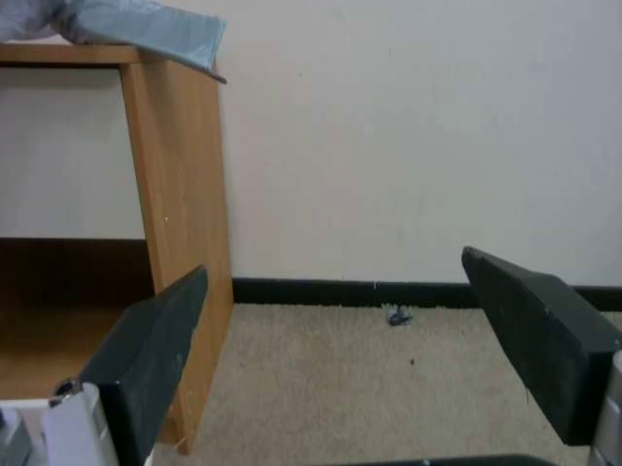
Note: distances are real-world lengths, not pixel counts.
Measured point to point, the spot at 227,109 and the spot at 463,23 are 0.52 metres apart.
Looking at the spot at 337,28 and the spot at 21,21, the camera sits closer to the spot at 21,21.
The range from the camera to the spot at 298,389 is 0.63 metres.
Between the spot at 460,439 and the spot at 227,109, the object deeper in the scene is the spot at 227,109.
The Euclidean distance from the spot at 21,21 to the spot at 460,439 measures 0.76 metres.
